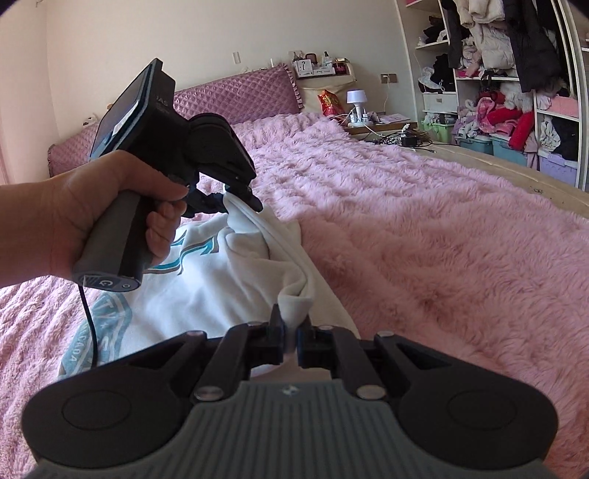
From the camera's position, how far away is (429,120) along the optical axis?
6.426 feet

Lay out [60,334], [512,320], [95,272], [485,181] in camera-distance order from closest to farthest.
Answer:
[95,272] < [512,320] < [60,334] < [485,181]

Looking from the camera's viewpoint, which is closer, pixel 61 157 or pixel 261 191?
pixel 261 191

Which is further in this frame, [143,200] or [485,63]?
[485,63]

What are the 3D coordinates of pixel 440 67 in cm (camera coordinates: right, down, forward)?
(125.7, -150.6, 169.2)

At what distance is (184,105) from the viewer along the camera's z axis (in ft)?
5.209

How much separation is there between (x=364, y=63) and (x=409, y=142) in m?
1.330

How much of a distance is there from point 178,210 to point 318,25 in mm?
2281

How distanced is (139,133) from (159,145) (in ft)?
0.063

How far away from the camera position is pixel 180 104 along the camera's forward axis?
158.3 centimetres

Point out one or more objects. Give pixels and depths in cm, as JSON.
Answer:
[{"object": "pink plush blanket", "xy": [423, 240], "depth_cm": 26.2}]

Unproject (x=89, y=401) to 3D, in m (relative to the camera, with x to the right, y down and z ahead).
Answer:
(-0.046, 0.035, 0.043)

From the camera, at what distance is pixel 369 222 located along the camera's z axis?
1.051 feet

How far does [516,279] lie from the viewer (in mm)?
167

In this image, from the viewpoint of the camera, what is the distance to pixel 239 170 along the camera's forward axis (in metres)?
0.229

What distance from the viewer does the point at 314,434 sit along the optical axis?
0.143 feet

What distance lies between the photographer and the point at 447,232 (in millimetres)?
259

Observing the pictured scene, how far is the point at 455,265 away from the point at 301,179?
1.311 ft
